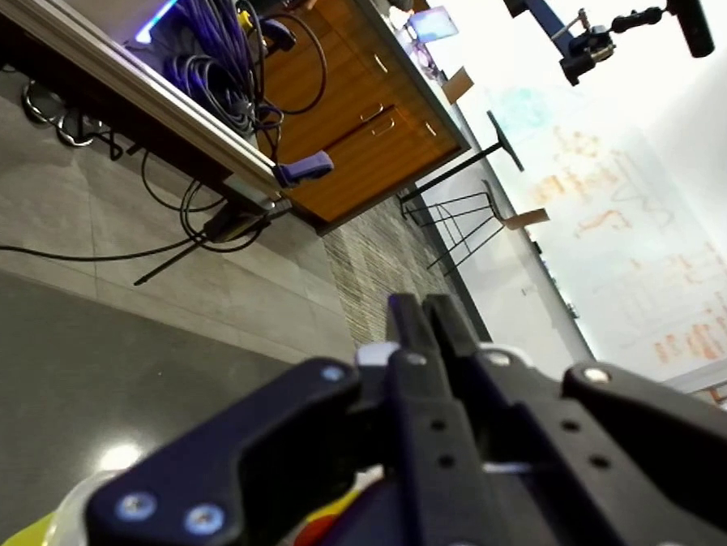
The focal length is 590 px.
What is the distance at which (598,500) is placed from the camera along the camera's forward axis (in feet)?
0.262

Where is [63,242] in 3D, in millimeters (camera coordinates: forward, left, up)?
(1463, 763, 79)

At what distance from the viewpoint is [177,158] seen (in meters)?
0.570

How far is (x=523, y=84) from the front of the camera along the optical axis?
5171 mm

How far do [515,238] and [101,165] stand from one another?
13.583ft

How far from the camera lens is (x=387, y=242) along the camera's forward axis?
4.391m

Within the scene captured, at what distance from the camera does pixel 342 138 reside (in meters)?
2.622

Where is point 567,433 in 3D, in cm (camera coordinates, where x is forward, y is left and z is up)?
(9.5, -3.1, -2.5)

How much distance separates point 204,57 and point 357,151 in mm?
2158

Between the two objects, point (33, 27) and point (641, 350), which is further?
point (641, 350)

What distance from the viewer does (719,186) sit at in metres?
4.730

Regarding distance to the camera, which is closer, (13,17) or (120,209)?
(13,17)

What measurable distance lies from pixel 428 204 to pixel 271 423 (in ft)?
17.967

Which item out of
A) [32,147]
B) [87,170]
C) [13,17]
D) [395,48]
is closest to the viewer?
[13,17]

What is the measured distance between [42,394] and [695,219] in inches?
209.33

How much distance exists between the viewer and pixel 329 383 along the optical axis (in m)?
0.113

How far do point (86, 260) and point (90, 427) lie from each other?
4.409ft

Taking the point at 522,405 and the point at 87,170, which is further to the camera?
the point at 87,170

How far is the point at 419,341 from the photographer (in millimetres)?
131

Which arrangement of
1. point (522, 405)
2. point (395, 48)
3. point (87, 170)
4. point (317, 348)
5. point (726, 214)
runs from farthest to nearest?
point (726, 214) → point (317, 348) → point (395, 48) → point (87, 170) → point (522, 405)

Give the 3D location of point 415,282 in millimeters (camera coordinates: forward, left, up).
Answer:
(4551, -387, -74)

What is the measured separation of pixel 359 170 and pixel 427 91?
0.545 m

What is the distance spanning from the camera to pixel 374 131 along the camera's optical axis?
2.622 metres
